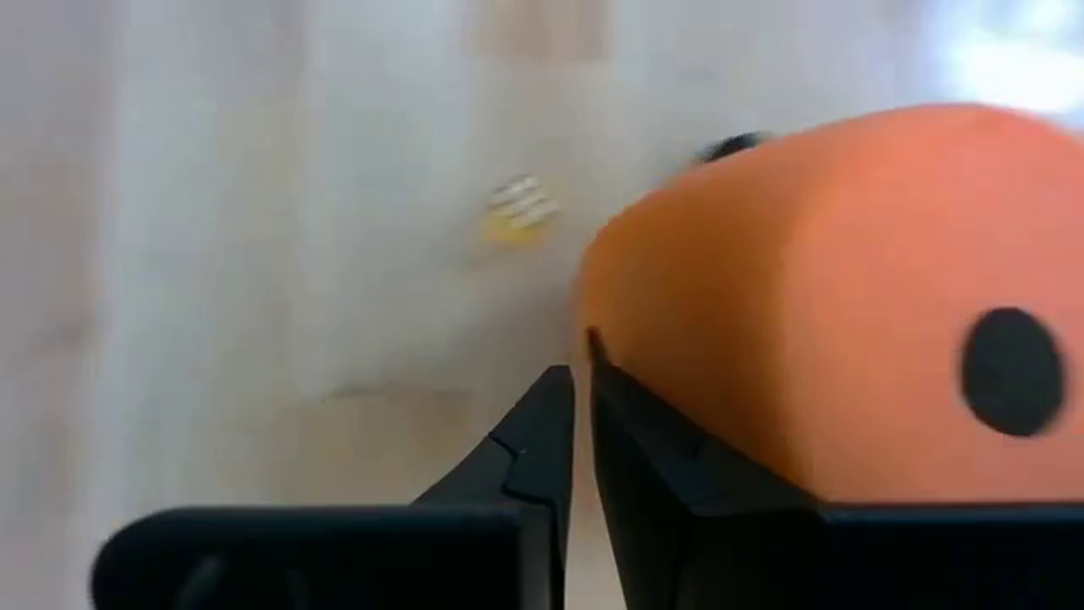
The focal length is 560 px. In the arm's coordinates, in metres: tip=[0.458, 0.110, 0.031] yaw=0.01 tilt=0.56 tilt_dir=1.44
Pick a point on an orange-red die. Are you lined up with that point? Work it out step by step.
Orange-red die: pixel (847, 290)
Where the gripper would land: (568, 400)
Gap right in the image ~ 0.023 m
Gap up in the image ~ 0.012 m
Image right, in the arm's axes = (cos(yaw), sin(yaw)) = (cos(0.01), sin(0.01)) = (1.000, 0.010)
Image up, in the arm's axes = (-sin(yaw), cos(yaw)) = (-0.010, 1.000)
Move = gap right * image right + gap up * image up = 0.023 * (1.000, 0.010) + 0.012 * (-0.010, 1.000) = (0.023, 0.012) m
New position = tip + move = (0.458, 0.110) + (0.023, 0.012) = (0.481, 0.122) m
Length of the move = sqrt(0.023**2 + 0.012**2) = 0.026 m
Lined up (within 0.02 m)? 0.026 >= 0.02, so no
